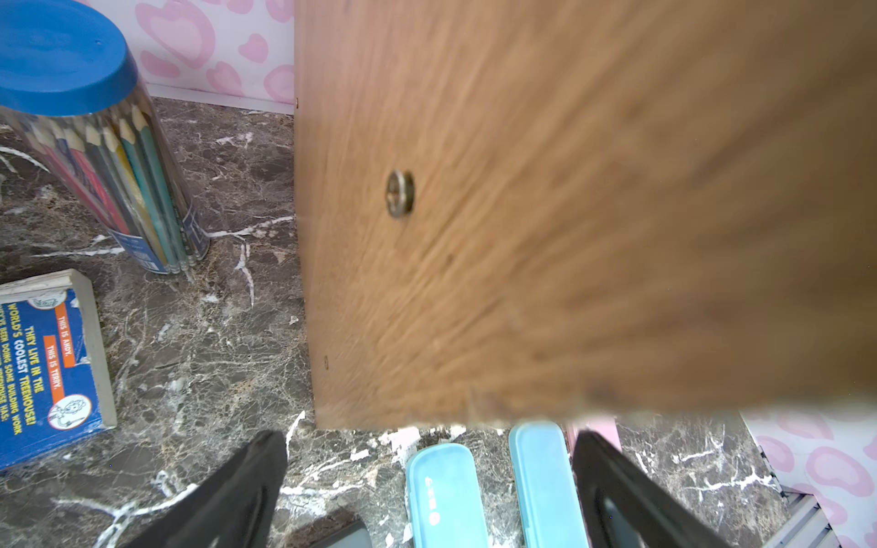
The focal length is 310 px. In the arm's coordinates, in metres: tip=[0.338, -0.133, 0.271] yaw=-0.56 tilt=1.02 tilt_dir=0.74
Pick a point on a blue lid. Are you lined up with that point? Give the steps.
Blue lid: at (68, 67)
Where the gripper would land if lowered vertically: (324, 447)
Offset right in the image ≈ -0.173 m
Offset up in the image ≈ 0.159 m
Image right, in the arm's axes = (cos(yaw), sin(yaw)) = (cos(-0.56), sin(-0.56)) = (0.847, -0.531)
Image up, in the arm's axes = (-sin(yaw), cos(yaw)) = (0.531, 0.847)
Move = offset right × image right + offset up × image up = -0.173 × (0.847, -0.531) + 0.159 × (0.531, 0.847) = (-0.062, 0.227) m
Goal = tip + move = (0.338, -0.133) + (-0.062, 0.227) = (0.276, 0.094) m
Distance to move = √((-0.062)² + 0.227²) = 0.235 m
Lined up (within 0.02 m)? 0.235 ≥ 0.02, so no
